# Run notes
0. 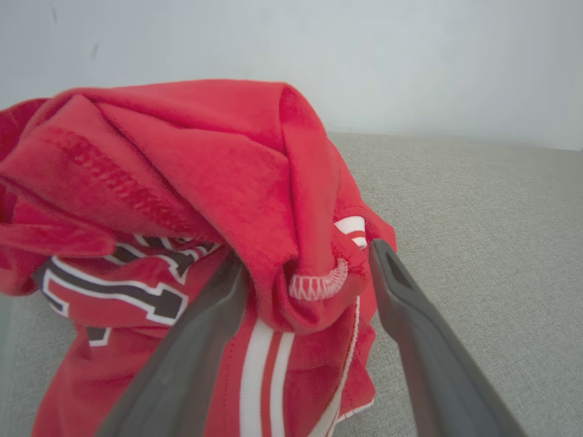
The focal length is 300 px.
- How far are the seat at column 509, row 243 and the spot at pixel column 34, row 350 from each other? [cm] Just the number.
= 34
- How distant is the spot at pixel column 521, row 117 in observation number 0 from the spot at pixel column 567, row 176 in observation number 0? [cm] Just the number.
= 26
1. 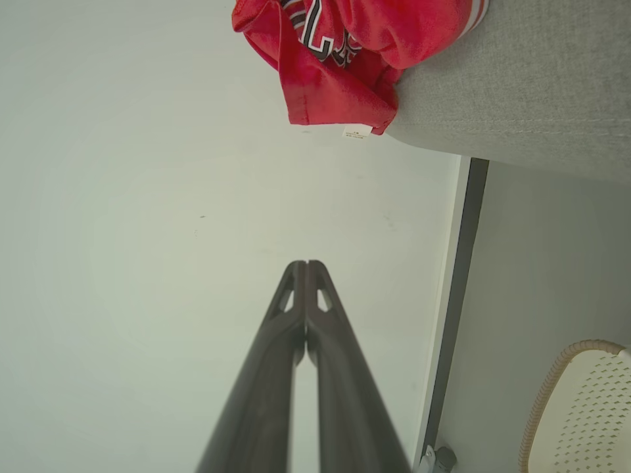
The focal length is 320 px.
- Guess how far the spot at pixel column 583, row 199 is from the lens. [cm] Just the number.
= 47
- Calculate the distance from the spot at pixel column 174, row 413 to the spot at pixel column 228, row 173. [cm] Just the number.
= 65
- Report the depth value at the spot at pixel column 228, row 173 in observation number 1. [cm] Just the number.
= 62
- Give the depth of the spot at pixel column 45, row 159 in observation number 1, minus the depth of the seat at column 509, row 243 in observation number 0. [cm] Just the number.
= 34
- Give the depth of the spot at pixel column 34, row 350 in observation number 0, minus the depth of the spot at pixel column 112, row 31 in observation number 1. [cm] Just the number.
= -36
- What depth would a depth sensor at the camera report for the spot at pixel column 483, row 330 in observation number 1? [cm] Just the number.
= 71
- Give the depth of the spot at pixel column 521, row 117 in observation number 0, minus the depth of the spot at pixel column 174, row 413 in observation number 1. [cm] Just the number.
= -27
